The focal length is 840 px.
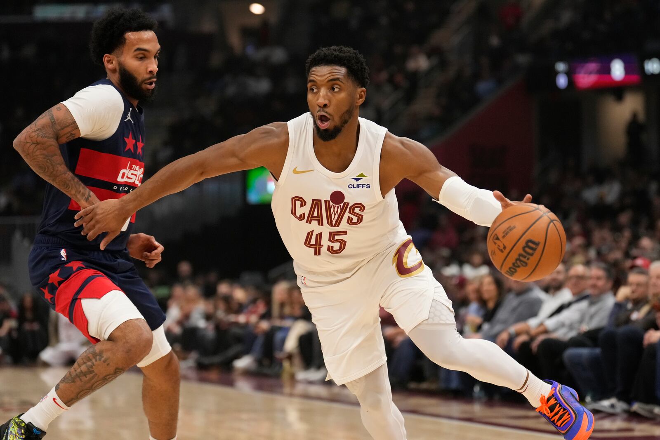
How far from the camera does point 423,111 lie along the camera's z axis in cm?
1955

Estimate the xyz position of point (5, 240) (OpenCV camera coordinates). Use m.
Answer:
(-6.63, 0.41, 17.14)

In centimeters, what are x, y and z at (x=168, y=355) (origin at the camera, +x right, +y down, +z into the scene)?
(-90, 76, 467)

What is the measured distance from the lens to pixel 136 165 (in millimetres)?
4562

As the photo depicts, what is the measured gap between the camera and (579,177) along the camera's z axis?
55.1 ft

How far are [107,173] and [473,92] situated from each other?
49.7 feet

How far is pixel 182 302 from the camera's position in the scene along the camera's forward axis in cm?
1415

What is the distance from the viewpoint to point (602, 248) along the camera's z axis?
12.2m

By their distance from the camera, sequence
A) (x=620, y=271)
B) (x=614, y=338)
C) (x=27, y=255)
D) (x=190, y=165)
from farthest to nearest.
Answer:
(x=27, y=255) > (x=620, y=271) > (x=614, y=338) > (x=190, y=165)

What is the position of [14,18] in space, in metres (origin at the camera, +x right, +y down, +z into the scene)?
(-8.67, -5.54, 23.08)

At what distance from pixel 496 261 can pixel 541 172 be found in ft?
51.5

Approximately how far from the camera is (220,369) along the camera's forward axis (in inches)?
515

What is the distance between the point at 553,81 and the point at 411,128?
319cm

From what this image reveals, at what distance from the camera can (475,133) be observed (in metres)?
18.5

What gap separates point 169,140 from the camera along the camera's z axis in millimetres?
19719

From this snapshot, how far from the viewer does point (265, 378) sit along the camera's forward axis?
38.4ft

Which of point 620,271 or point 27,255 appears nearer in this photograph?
point 620,271

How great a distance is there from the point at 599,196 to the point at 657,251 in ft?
20.6

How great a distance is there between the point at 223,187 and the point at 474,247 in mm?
7620

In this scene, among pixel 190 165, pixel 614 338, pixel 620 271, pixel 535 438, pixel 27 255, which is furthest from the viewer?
pixel 27 255

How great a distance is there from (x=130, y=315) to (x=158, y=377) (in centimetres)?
64

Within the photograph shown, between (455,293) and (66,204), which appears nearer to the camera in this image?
(66,204)

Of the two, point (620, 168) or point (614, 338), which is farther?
point (620, 168)
